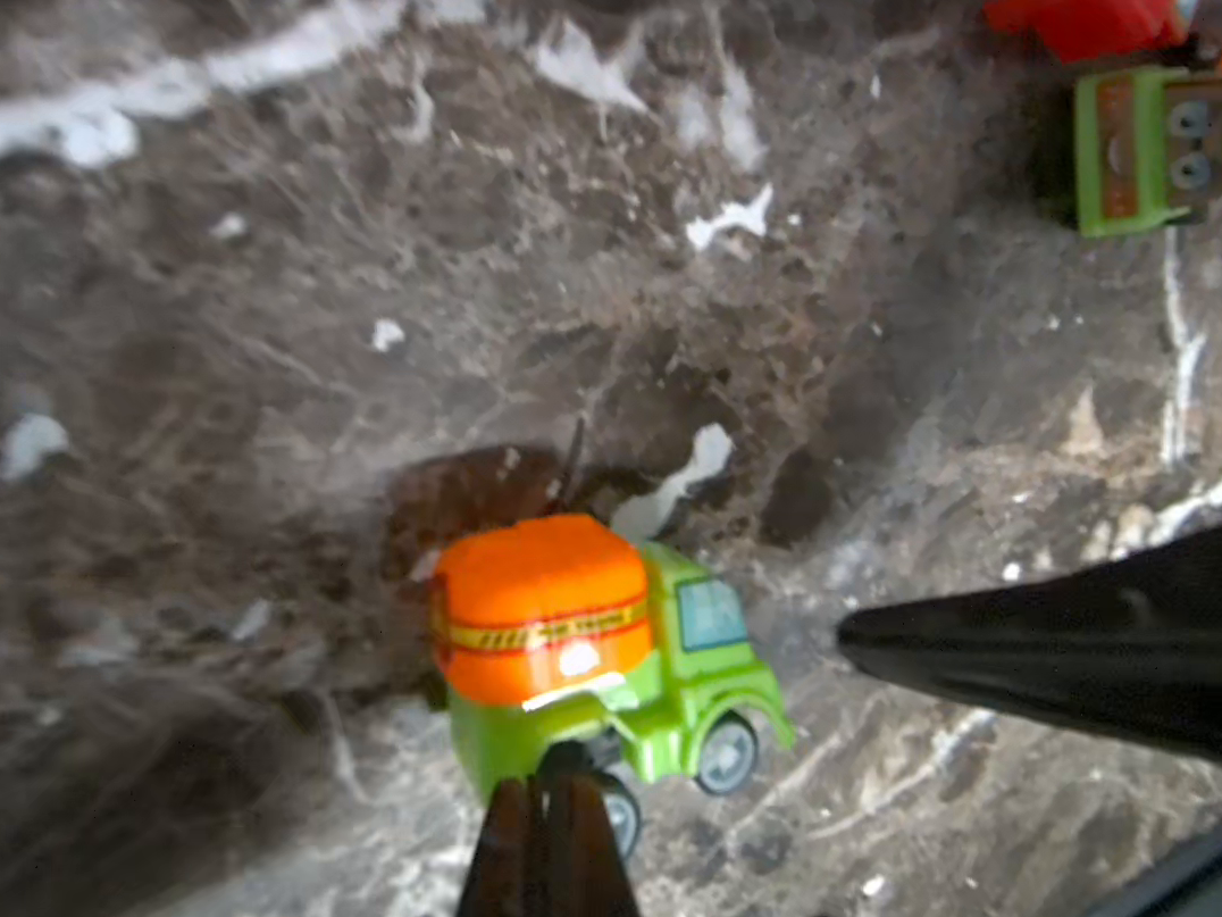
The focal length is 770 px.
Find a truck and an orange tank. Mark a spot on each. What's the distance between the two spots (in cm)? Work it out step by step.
Truck: at (597, 663), depth ~ 10.1 cm
Orange tank: at (544, 624), depth ~ 9.9 cm
Difference in the image plane ~ 0.9 cm
Depth difference = 10.1 - 9.9 = 0.2 cm
Total distance = sqrt(difference in the image plane**2 + depth difference**2) = sqrt(0.9**2 + 0.2**2) = 0.9 cm
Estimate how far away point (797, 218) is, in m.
0.138
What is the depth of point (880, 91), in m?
0.141
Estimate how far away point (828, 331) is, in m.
0.143
